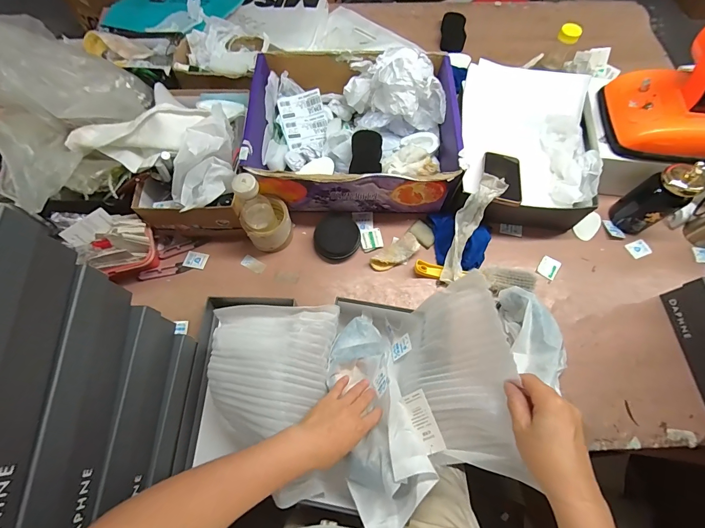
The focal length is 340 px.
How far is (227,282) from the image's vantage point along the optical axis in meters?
0.686

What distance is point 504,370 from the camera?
41.8 centimetres

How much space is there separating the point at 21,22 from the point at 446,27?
940mm

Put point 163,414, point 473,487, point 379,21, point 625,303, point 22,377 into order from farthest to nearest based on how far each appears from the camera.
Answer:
point 473,487 → point 379,21 → point 625,303 → point 163,414 → point 22,377

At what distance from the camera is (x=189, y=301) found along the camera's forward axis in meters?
0.674

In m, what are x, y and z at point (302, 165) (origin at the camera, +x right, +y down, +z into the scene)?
(-0.108, -0.210, 0.727)

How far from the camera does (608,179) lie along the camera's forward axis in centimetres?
73.9

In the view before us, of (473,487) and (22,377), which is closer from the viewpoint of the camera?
(22,377)

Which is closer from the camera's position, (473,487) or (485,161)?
(485,161)

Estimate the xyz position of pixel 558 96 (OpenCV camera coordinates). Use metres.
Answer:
(0.432, -0.351, 0.716)

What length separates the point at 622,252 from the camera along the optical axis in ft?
2.320

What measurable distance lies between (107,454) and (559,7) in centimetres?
146.3

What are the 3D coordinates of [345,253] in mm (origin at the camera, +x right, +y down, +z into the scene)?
(-14, -21, 669)

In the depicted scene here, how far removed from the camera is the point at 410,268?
2.259 feet

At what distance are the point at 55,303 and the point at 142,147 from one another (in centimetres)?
38.3

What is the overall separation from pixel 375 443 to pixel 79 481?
34.1 cm

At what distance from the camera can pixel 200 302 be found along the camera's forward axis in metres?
0.676

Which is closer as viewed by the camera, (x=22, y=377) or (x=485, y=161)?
(x=22, y=377)

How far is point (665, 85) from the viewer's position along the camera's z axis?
2.039ft

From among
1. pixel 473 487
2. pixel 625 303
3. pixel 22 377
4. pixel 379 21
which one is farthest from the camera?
pixel 473 487

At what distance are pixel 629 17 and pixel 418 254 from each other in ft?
3.278

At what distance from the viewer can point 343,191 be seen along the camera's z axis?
65.3 centimetres

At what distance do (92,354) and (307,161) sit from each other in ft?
1.698
